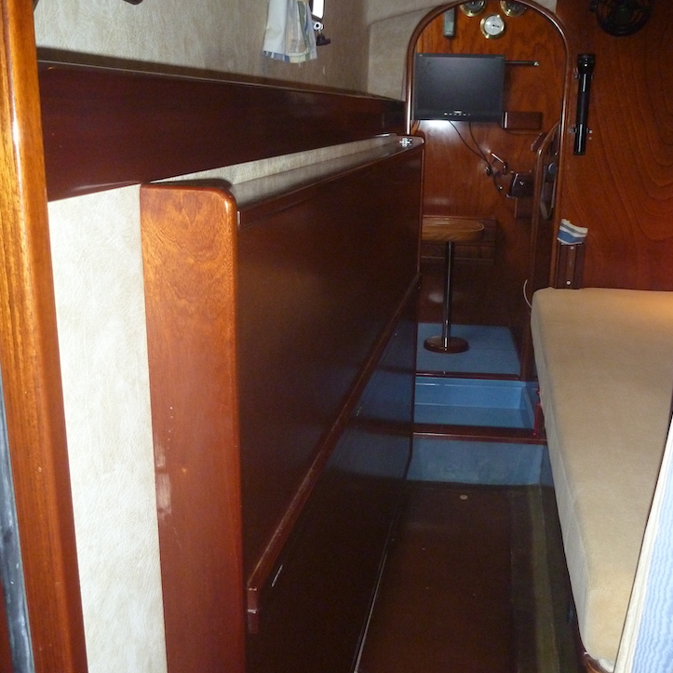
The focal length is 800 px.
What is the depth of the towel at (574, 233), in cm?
270.8
